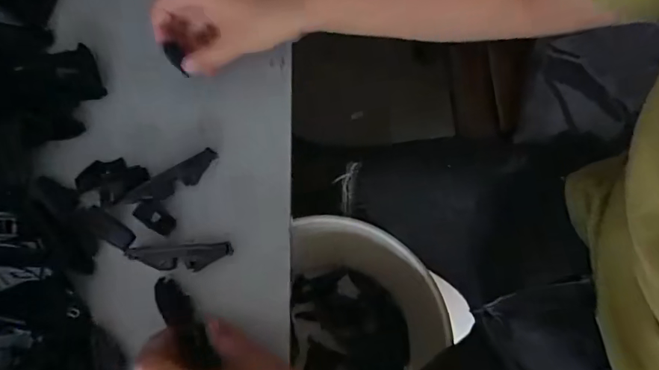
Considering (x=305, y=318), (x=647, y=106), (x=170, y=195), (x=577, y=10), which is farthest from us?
(x=305, y=318)

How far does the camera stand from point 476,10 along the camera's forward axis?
38.3 centimetres

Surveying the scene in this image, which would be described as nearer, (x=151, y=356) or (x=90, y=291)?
(x=151, y=356)

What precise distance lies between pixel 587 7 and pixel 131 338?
41.0 cm

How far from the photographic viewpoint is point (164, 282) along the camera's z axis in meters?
0.35

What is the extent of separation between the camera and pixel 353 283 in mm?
895

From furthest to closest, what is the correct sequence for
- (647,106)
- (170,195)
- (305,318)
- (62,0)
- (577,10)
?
(305,318)
(62,0)
(170,195)
(577,10)
(647,106)

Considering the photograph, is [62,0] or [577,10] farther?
[62,0]

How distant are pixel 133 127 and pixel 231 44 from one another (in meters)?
0.12

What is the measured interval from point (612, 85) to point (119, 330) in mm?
560

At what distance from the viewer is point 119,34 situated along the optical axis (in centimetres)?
44.8

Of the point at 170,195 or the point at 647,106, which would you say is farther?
the point at 170,195

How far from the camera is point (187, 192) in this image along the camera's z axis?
387 millimetres

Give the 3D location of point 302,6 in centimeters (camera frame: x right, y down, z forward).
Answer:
(-2.1, -14.2, 37.1)

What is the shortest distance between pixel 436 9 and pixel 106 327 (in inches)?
14.19

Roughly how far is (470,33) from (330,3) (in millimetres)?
125

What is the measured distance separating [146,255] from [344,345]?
0.56 metres

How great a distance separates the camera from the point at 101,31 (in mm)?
443

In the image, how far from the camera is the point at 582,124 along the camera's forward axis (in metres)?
0.53

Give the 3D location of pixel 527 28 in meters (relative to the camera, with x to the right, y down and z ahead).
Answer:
(0.165, -0.131, 0.391)

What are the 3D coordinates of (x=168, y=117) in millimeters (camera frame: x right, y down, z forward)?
(-142, -60, 413)

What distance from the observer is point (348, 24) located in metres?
0.39

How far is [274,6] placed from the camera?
368 mm
